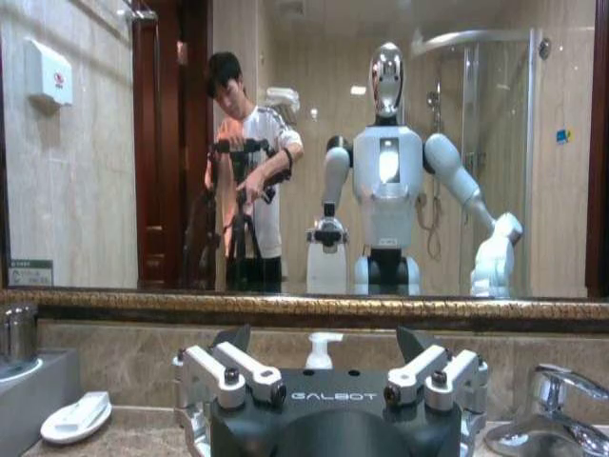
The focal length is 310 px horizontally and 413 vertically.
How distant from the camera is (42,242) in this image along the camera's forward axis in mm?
807

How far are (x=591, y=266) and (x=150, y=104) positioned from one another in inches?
99.40

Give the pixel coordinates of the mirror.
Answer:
[114,190]

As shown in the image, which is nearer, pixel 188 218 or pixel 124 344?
pixel 124 344

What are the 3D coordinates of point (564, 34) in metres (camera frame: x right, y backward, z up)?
(1.484, -1.753, 0.849)

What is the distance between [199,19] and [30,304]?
1.608m

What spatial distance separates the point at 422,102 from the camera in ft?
6.874

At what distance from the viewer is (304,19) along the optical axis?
240.1cm

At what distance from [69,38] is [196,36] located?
40.31 inches

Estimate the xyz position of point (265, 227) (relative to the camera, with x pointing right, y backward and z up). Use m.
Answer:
(-0.212, -1.596, 0.021)

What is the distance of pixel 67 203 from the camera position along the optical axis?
0.878 m

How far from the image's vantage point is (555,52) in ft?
5.974

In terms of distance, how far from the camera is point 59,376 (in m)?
0.552

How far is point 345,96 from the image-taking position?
6.823 feet

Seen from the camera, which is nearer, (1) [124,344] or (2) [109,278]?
(1) [124,344]

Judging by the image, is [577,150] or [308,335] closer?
[308,335]

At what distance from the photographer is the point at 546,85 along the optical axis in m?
1.893

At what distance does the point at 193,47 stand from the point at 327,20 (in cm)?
110.0
